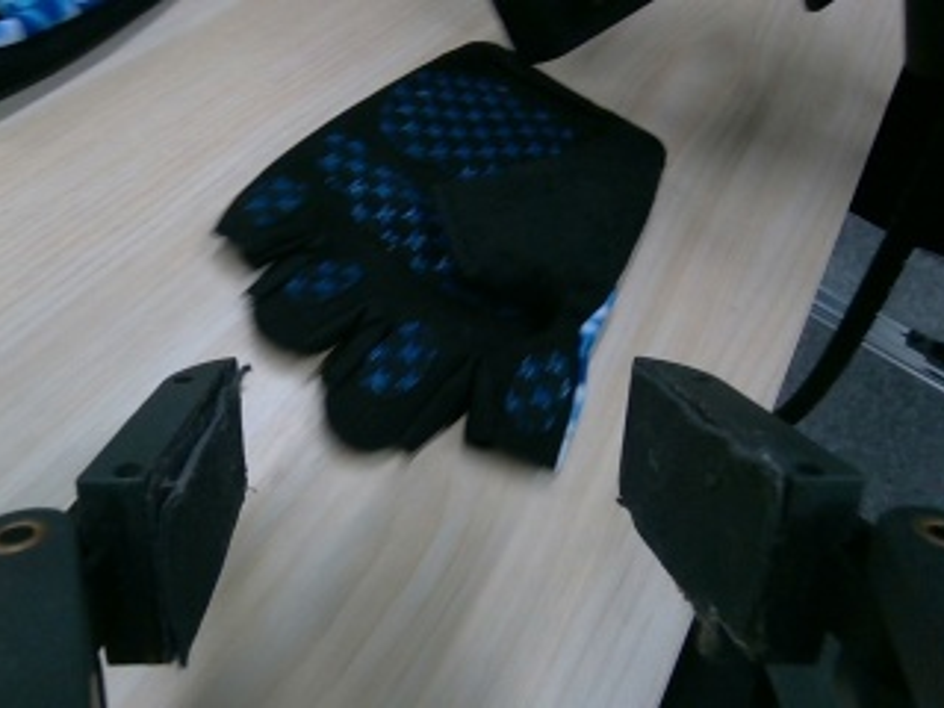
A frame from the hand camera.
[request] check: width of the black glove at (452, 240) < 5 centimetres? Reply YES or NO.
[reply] NO.
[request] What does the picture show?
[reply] It shows a patterned fingerless glove on a light wood-grain table, seen from a camera with dark gripper jaws at the lower left and right.
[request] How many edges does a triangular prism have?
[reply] Nine edges
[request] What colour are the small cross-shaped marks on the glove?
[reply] The small cross-shaped marks are blue.
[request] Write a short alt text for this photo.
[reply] A fingerless glove lies on a wooden surface between two gripper jaws.
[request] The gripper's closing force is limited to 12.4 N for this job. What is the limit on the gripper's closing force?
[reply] The closing force is limited to 12.4 N.
